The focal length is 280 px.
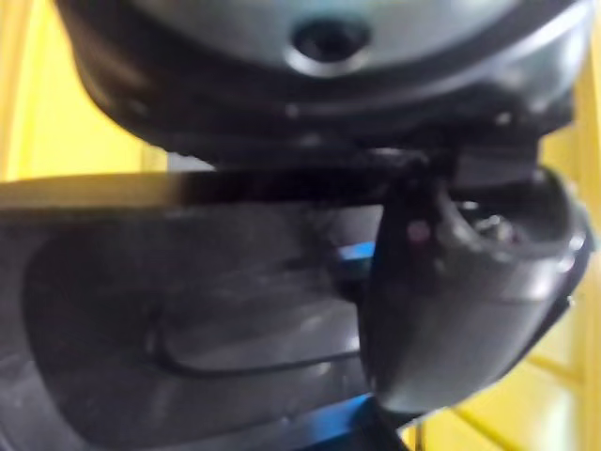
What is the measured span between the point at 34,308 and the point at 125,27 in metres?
0.079

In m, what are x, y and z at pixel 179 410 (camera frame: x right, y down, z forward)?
(-0.046, 0.058, 0.098)

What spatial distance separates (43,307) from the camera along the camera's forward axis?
78mm

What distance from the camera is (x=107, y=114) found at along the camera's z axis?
5.5 centimetres

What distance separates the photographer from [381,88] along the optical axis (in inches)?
1.83

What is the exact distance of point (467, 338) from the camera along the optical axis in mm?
65

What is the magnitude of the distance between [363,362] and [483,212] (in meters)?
0.059

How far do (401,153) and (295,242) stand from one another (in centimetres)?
4.2

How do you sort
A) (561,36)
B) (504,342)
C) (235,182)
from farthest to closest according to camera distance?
(235,182)
(504,342)
(561,36)

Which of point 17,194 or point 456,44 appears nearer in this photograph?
point 456,44

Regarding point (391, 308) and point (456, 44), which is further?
point (391, 308)

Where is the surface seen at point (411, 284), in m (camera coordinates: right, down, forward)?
(0.022, 0.010, 0.065)

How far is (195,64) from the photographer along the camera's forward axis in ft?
0.145

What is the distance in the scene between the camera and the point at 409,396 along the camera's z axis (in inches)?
3.24

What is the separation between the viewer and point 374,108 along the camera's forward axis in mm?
48

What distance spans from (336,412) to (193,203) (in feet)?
0.326

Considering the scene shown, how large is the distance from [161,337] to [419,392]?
7.9 centimetres

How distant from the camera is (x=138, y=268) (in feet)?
0.265

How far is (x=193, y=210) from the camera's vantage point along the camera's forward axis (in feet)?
0.259

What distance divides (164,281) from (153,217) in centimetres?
1.9

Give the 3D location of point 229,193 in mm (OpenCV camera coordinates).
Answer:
(-25, -14, 83)

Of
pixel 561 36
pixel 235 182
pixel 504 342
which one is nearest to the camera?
pixel 561 36
